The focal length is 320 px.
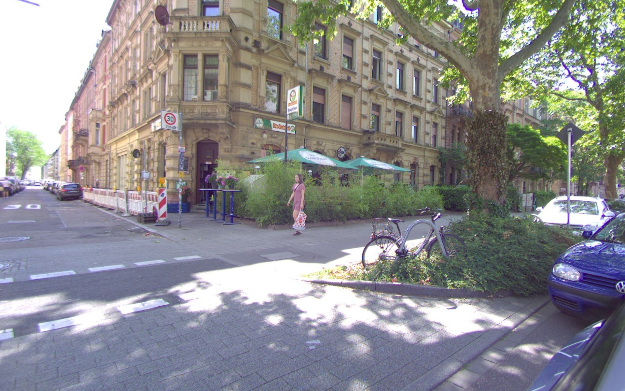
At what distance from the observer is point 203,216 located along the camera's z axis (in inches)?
545

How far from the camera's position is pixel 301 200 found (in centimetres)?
964

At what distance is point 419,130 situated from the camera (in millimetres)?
27275

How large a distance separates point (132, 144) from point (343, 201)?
60.4 feet

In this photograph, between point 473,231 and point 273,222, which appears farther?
point 273,222

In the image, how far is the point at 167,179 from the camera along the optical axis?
16583mm

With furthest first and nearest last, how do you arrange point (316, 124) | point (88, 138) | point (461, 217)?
point (88, 138)
point (316, 124)
point (461, 217)

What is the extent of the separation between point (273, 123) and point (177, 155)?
16.6 ft

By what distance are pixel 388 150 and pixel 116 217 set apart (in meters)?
17.9

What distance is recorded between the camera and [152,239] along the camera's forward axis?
28.5 ft

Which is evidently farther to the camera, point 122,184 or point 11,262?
point 122,184

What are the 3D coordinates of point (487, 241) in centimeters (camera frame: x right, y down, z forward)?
(314, 84, 567)

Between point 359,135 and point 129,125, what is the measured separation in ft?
56.6

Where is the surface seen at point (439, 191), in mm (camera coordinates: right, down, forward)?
(7389, -10, 18139)

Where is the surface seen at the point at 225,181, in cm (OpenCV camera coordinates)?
(-297, -35, 1155)

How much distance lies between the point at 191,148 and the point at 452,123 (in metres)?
24.2

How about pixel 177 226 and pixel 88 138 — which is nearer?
pixel 177 226

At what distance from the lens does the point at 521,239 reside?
5.79m

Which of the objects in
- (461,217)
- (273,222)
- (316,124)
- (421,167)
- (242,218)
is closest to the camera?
(461,217)

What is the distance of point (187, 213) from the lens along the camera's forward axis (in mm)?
15262

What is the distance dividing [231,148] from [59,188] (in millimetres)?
21688

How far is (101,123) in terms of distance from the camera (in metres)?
34.4

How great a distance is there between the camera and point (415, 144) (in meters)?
26.2
